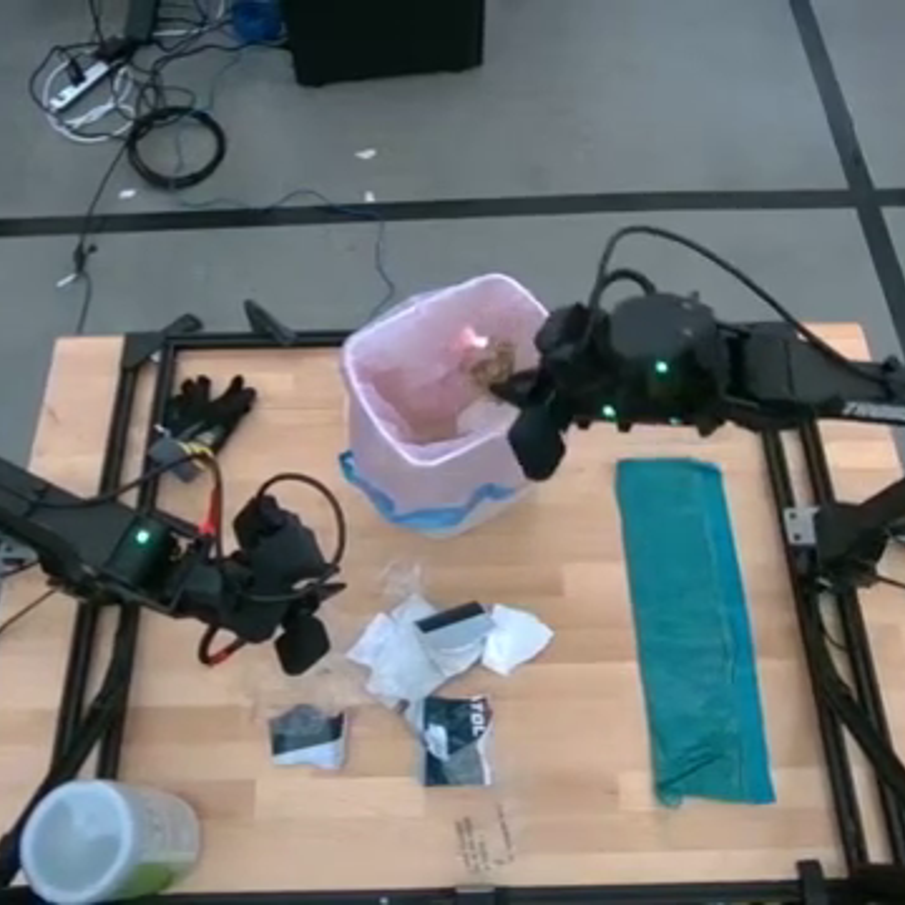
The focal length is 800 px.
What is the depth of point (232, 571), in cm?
69.7
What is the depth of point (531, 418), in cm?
66.9
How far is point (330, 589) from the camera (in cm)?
86.2
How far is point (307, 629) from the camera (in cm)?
78.4
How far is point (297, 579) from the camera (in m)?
0.78
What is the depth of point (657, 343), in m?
0.59
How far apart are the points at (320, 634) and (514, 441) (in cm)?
28.8
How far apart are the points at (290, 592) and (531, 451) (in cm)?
29.5
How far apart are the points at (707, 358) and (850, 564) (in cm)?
43.8
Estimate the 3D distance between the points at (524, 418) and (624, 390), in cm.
8.8
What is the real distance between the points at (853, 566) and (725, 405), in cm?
41.2
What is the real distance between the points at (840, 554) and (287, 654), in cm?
61.1
